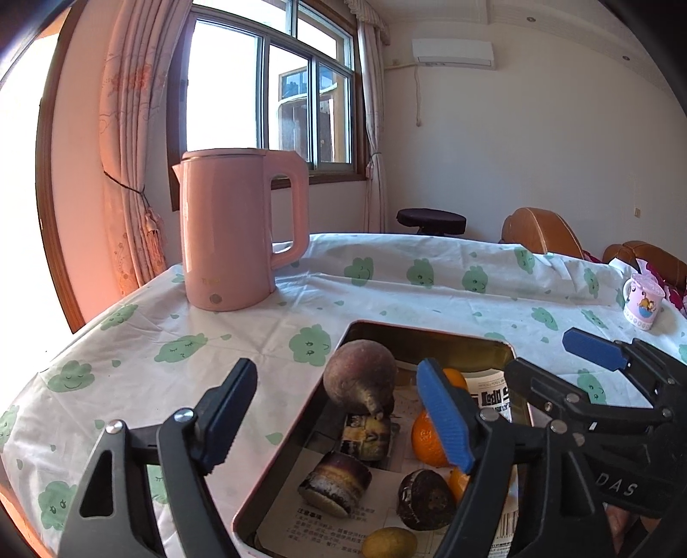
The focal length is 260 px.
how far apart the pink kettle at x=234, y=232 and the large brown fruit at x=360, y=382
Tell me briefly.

Best guess: 253mm.

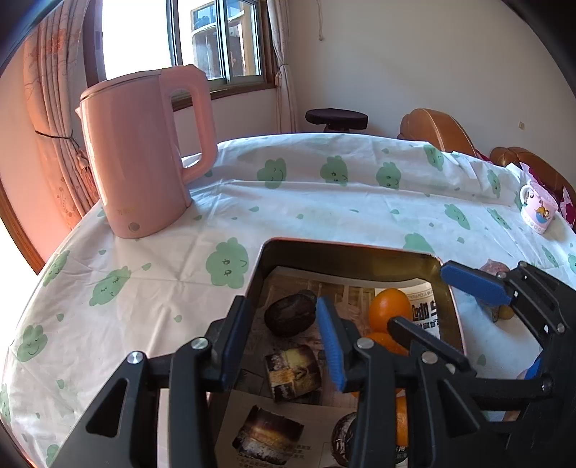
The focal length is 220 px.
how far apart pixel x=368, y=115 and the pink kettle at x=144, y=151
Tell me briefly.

Best guess: 2414mm.

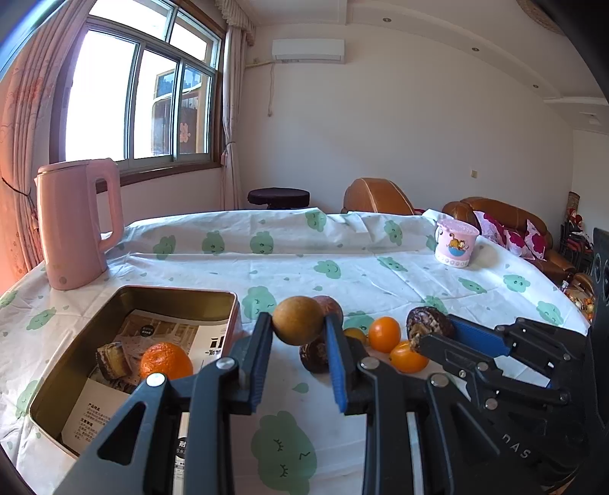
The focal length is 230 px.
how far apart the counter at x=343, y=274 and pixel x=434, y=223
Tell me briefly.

Best guess: 345mm.

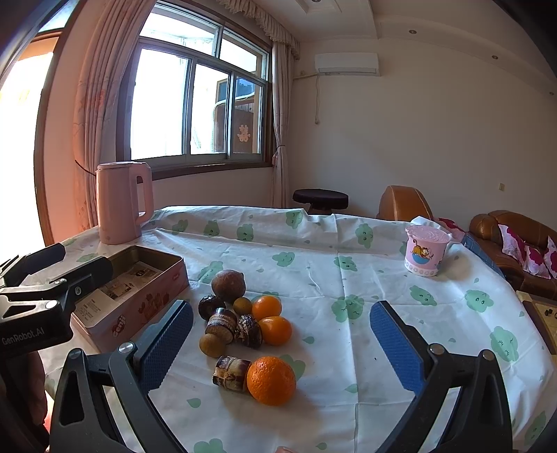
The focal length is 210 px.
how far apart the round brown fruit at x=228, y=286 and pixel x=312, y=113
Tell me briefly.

Best guess: 2656mm.

